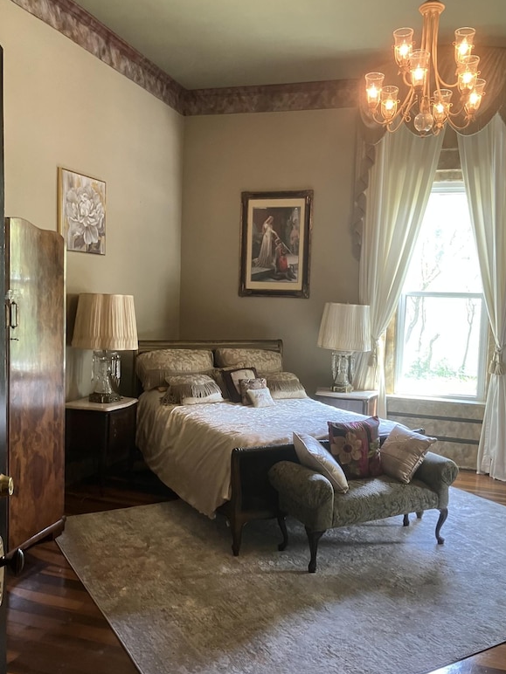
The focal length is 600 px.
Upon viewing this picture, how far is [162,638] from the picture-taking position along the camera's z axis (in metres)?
2.59

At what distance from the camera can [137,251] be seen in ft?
17.4

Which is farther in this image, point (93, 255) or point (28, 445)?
point (93, 255)

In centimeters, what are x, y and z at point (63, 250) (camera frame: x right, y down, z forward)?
(-111, -51, 352)

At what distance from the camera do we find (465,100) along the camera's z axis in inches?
137

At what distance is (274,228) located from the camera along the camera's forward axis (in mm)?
5853

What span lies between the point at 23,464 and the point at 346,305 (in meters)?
3.02

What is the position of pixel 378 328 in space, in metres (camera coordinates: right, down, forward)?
(1.16, -0.08, 5.53)

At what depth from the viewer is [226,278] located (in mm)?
6045

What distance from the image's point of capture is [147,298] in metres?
5.53

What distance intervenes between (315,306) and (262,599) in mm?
3300

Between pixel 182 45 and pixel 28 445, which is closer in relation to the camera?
pixel 28 445

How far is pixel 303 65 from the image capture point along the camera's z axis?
5.22m

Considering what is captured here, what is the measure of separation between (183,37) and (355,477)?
3.59 metres

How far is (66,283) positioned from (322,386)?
2605 millimetres

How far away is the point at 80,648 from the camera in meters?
2.51

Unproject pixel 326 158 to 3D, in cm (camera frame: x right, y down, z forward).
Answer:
(69, -168, 566)

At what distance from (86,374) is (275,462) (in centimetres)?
187

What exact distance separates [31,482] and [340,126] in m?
4.14

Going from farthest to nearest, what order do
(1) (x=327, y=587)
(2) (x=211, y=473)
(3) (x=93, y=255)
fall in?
(3) (x=93, y=255)
(2) (x=211, y=473)
(1) (x=327, y=587)

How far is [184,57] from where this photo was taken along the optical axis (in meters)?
5.14

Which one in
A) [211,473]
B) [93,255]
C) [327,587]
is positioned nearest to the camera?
[327,587]
